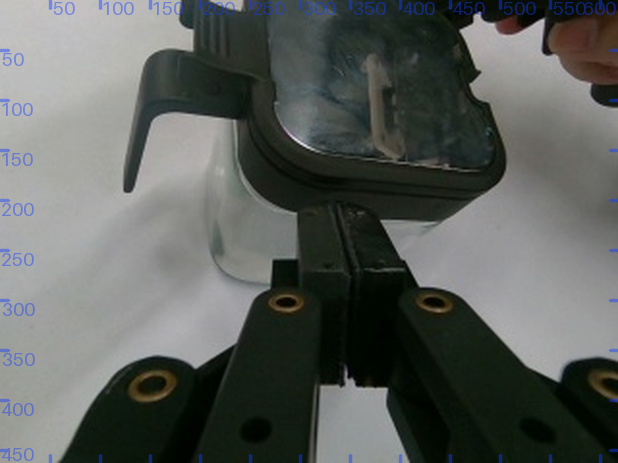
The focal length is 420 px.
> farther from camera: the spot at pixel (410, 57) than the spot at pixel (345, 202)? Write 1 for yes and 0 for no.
1
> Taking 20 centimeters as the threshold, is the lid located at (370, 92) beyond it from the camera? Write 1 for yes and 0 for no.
0
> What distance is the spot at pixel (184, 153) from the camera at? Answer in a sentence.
The spot at pixel (184, 153) sits about 18.6 centimeters away.
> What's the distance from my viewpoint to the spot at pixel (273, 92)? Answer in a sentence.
It's about 10.6 centimeters away.
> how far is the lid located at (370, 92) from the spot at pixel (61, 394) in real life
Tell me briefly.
~13.6 centimeters
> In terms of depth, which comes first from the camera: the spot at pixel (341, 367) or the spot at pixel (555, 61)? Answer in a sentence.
I'd say the spot at pixel (341, 367).
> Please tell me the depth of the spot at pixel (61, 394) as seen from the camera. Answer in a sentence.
The depth is 13.2 centimeters.
